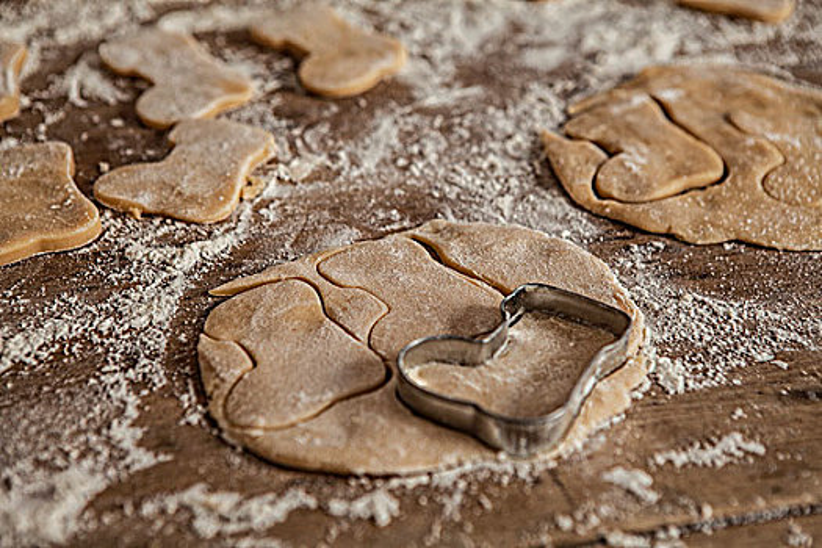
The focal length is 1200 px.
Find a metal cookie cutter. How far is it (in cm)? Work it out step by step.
Location: (490, 346)
Edges: (412, 409), (631, 324)
Size in the image = sqrt((631 - 412)^2 + (409 - 324)^2) = 235 px
Physical size: about 8.1 cm
Distance = focal length * physical size / size in the image = 1200 * 8.1 / 235 = 41.4 cm
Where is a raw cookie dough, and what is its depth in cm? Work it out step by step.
Location: (359, 328)
Edges: (202, 378), (634, 306)
Size in the image = sqrt((634 - 202)^2 + (378 - 306)^2) = 438 px
Physical size: about 16.0 cm
Distance = focal length * physical size / size in the image = 1200 * 16.0 / 438 = 43.8 cm
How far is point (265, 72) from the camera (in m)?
0.620
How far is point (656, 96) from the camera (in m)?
0.584
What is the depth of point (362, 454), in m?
0.395
